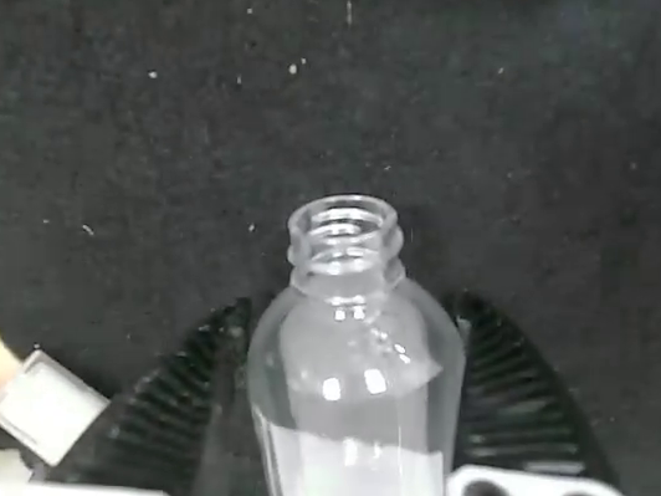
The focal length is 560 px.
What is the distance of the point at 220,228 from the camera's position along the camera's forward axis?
0.389 feet

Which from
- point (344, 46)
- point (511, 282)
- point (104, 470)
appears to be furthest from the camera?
point (511, 282)

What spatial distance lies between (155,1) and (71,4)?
0.049 feet

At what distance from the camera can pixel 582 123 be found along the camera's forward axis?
11.1 centimetres

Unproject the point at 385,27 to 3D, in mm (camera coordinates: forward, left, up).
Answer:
(102, -10, 40)

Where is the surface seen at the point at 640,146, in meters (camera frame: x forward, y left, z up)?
(0.113, -0.061, 0.020)

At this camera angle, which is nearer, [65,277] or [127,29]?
[127,29]

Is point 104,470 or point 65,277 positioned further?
point 65,277

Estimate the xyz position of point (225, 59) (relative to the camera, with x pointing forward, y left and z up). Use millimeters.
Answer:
(104, 19, 35)

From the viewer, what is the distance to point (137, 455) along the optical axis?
0.283 feet

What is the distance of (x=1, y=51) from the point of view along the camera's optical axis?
4.01 inches

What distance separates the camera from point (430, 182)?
115mm

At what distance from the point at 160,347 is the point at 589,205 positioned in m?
0.10

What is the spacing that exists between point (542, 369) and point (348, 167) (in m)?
0.05

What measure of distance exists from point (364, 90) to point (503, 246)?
1.79 inches

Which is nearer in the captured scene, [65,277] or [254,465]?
[65,277]

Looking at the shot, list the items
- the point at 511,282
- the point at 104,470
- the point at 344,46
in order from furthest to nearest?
the point at 511,282 > the point at 344,46 > the point at 104,470

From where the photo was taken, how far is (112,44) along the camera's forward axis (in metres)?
0.10

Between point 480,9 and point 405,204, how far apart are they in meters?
0.04

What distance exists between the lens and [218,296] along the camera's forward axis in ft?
0.41

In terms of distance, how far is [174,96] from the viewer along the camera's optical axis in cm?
10.6

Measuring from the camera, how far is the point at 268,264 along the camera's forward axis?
0.12 metres

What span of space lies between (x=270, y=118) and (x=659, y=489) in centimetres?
14.4
